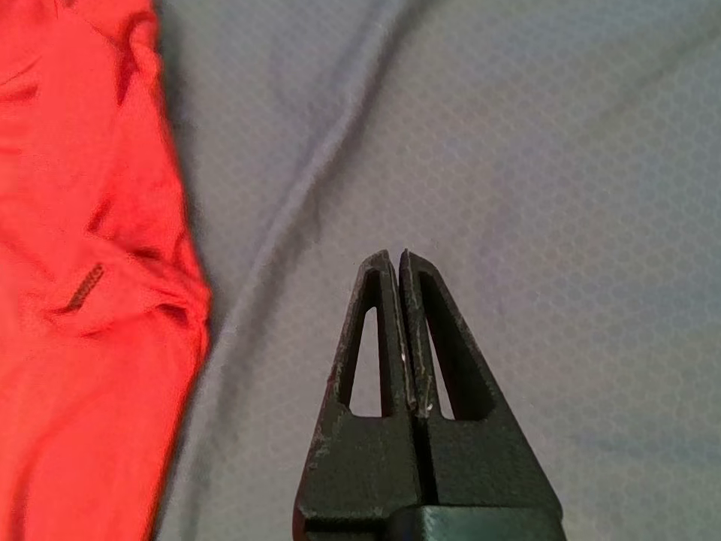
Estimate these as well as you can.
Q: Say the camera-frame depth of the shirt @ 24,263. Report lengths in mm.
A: 299
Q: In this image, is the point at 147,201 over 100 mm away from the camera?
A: Yes.
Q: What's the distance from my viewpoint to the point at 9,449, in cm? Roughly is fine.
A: 30
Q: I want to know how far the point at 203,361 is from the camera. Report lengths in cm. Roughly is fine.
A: 27
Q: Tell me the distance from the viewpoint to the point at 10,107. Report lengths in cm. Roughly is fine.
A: 31
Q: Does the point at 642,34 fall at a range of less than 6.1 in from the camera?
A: No.
